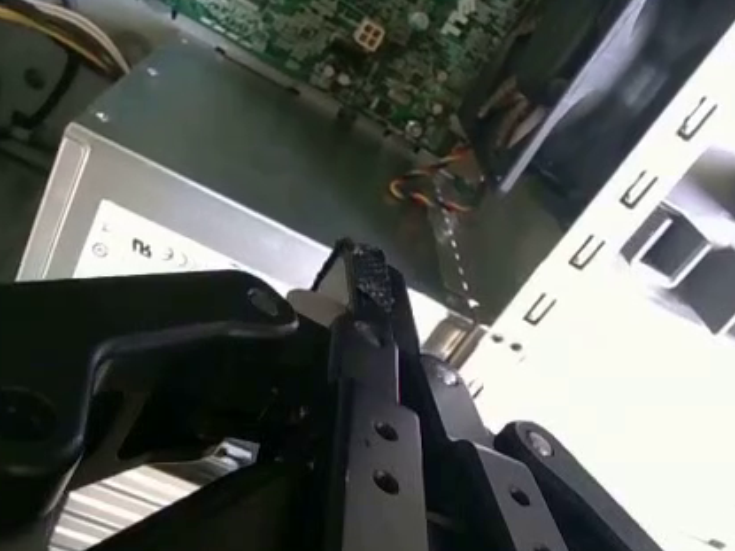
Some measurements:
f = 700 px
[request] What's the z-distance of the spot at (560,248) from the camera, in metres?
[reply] 0.20
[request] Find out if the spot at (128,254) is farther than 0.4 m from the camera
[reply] No
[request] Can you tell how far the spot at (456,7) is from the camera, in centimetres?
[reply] 32
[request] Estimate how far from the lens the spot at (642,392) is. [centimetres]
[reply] 45
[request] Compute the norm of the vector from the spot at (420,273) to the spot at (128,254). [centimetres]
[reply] 10
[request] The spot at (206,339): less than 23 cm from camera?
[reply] Yes
